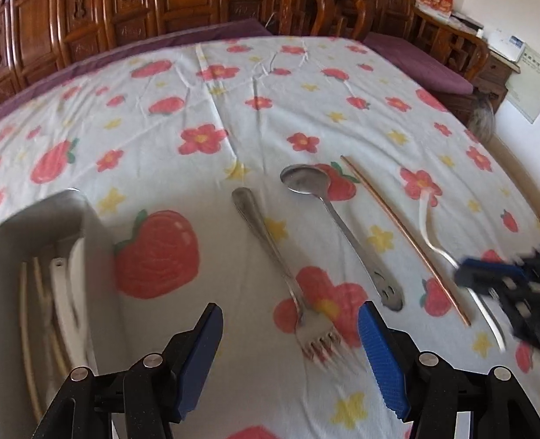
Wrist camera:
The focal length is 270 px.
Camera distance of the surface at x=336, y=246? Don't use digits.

two hundred ten millimetres

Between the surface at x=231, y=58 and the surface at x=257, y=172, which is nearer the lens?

the surface at x=257, y=172

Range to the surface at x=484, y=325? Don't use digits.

one hundred seventy millimetres

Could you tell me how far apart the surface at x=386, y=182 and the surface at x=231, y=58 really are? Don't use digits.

three hundred fifty-six millimetres

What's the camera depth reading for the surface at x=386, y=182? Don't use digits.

two hundred fifty-eight millimetres

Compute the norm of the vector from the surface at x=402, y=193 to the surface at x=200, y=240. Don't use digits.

one hundred ninety-nine millimetres

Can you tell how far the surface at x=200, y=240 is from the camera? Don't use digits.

two hundred seven millimetres

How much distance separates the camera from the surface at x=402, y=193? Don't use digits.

two hundred fifty-one millimetres

